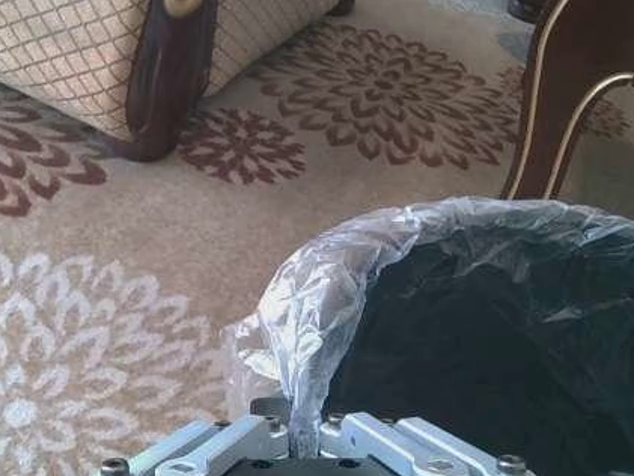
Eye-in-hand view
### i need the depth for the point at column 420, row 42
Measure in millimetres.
about 1492 millimetres

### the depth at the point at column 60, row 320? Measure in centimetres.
about 62.9 centimetres

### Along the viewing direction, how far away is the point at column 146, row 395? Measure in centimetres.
about 59.0 centimetres

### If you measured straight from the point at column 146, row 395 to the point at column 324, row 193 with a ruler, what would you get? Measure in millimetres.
about 452 millimetres

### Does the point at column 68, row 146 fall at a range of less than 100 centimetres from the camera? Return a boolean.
true

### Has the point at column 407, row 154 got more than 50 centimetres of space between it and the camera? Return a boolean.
true

